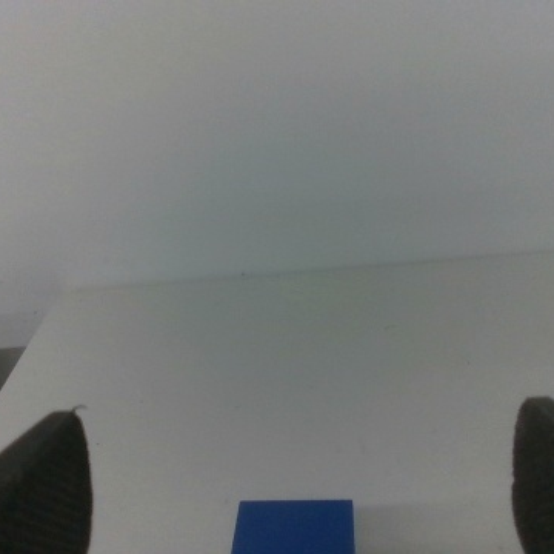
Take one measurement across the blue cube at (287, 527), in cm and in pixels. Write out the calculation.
True size ~ 4.9 cm
Endpoints: (236, 527), (353, 527)
Size in pixels = 353 - 236 = 117 px
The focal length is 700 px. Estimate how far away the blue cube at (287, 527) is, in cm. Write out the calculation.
Depth = focal length * true size / size in pixels = 700 * 4.9 / 117 = 29.3 cm
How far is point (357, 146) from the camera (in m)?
0.594
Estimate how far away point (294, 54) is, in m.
0.561
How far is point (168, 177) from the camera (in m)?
0.605
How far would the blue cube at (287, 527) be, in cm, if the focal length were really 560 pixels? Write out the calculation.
Depth = focal length * true size / size in pixels = 560 * 4.9 / 117 = 23.5 cm
